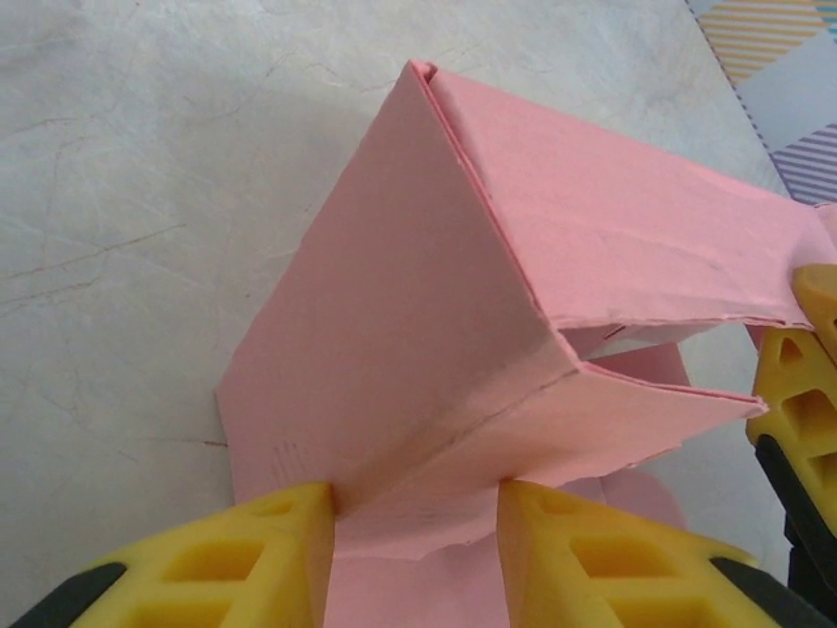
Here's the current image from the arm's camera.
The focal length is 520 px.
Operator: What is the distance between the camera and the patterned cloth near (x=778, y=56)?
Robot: Approximately 54.0 cm
